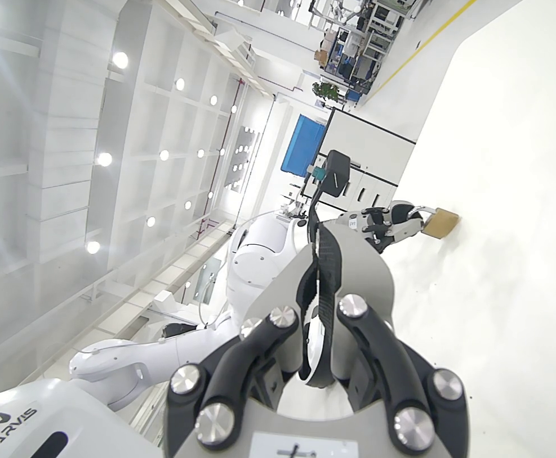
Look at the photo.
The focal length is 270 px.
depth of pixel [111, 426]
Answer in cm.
39.7 centimeters

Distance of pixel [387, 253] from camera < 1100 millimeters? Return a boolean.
True

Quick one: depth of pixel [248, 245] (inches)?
16.2 inches

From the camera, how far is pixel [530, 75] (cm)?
28.6 centimeters

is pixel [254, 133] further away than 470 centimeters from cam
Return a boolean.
True

